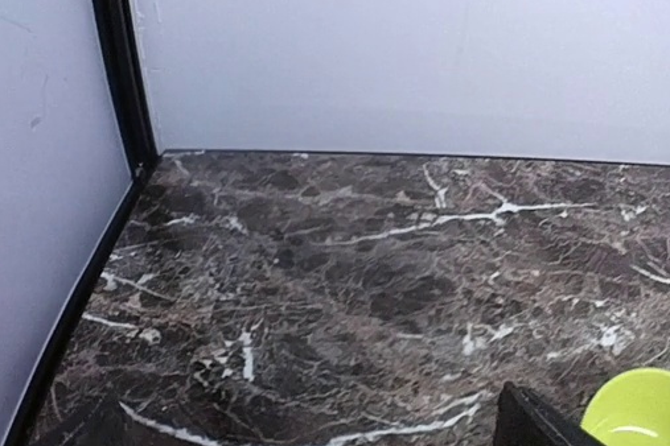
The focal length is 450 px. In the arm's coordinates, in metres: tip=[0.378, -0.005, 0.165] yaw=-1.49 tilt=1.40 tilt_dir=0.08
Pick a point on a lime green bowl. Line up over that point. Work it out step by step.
Lime green bowl: at (653, 416)
Where the gripper would land: below the image
Offset right in the image ≈ 0.209 m
Offset up in the image ≈ 0.035 m
Image right, in the arm's axes = (cos(yaw), sin(yaw)) = (cos(-1.49), sin(-1.49)) = (0.081, -0.997)
Image up, in the arm's axes = (-sin(yaw), cos(yaw)) = (0.997, 0.081)
Move = offset right * image right + offset up * image up = 0.209 * (0.081, -0.997) + 0.035 * (0.997, 0.081) = (0.052, -0.206) m
Target = tip + move = (0.378, -0.005) + (0.052, -0.206) = (0.430, -0.211) m
Length of the move = sqrt(0.052^2 + (-0.206)^2) = 0.212 m
Lined up to begin with (within 0.02 m)? 0.212 >= 0.02, so no
